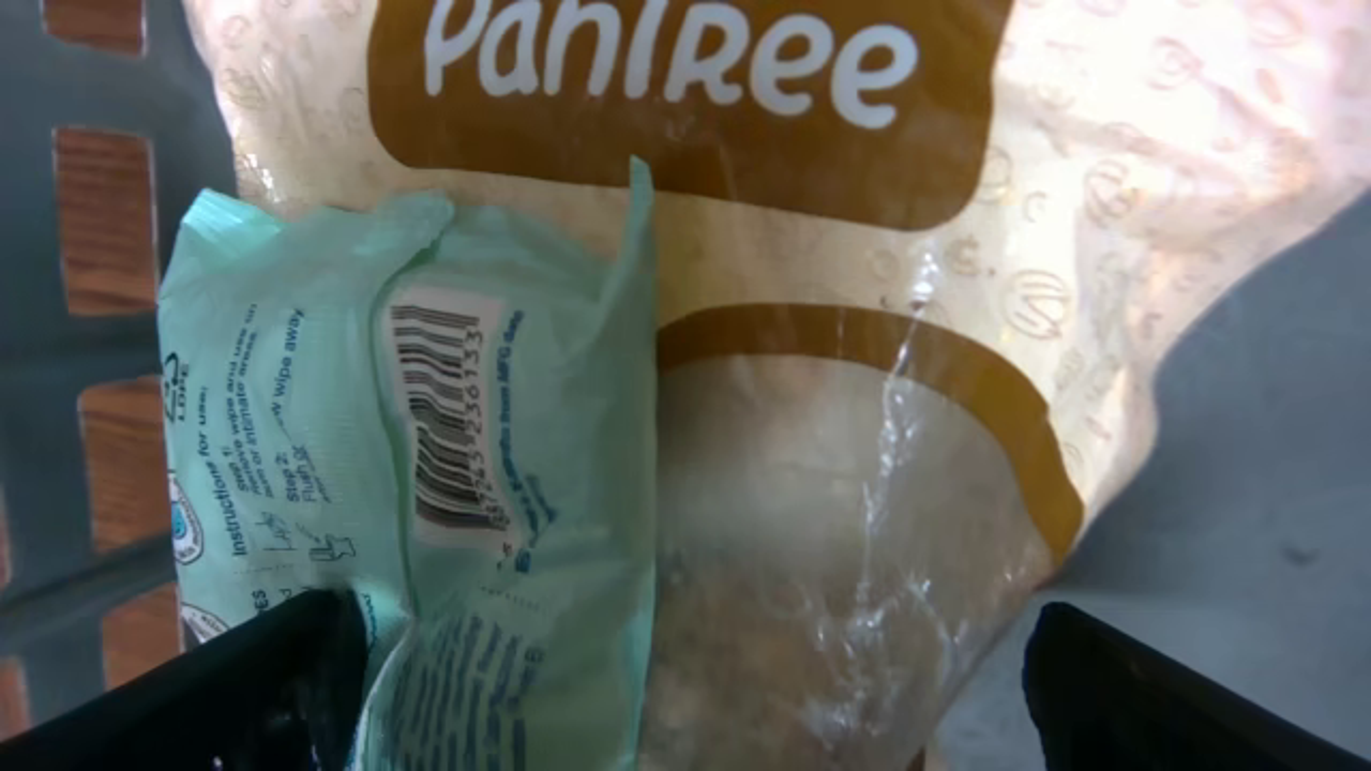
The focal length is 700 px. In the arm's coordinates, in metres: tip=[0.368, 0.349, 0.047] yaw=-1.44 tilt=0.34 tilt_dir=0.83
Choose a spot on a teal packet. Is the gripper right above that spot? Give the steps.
Teal packet: pixel (412, 373)
Spot straight below the gripper: (681, 633)
Error right in the picture ≈ -0.019 m
Error up in the picture ≈ 0.040 m
Picture right, in the arm's axes = (cos(yaw), sin(yaw)) = (cos(-1.44), sin(-1.44)) = (0.130, -0.991)
Picture up, in the arm's axes = (-sin(yaw), cos(yaw)) = (0.991, 0.130)
Move = error right × picture right + error up × picture up = -0.019 × (0.130, -0.991) + 0.040 × (0.991, 0.130) = (0.037, 0.024) m
Goal = tip + move = (0.368, 0.349) + (0.037, 0.024) = (0.405, 0.373) m
Distance to move = √(0.037² + 0.024²) = 0.044 m
Lined up (within 0.02 m)? 0.044 ≥ 0.02, so no
